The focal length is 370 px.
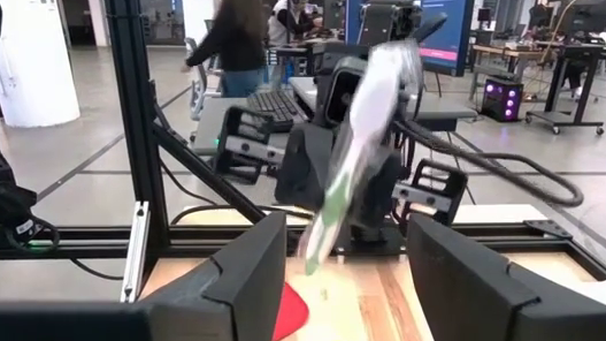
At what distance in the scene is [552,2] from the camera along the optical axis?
3903mm

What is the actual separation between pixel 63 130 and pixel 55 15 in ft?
3.71

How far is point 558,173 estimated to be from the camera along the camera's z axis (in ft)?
9.77

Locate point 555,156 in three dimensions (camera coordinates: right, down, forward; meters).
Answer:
(2.319, -0.132, 3.322)

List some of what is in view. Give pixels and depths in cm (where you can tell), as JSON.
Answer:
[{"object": "person", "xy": [228, 39]}, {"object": "large screen", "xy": [444, 1], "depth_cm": 82.0}]

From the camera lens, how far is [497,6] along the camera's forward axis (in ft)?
15.22

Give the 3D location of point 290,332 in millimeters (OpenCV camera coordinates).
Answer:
(-16, 210, 488)

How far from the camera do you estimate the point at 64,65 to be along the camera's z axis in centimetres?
388.4

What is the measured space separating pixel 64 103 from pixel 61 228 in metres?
3.94

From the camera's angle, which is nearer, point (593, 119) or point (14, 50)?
point (14, 50)

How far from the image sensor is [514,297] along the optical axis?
2.35 inches

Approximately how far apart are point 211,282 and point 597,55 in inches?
195.49

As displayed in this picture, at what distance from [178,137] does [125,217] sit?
2.05 m

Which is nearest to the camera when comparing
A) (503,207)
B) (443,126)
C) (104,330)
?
(104,330)

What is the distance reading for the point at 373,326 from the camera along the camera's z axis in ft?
1.64

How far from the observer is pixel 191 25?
498.6cm

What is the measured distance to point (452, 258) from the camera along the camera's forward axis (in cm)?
7.7

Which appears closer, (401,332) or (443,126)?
(401,332)
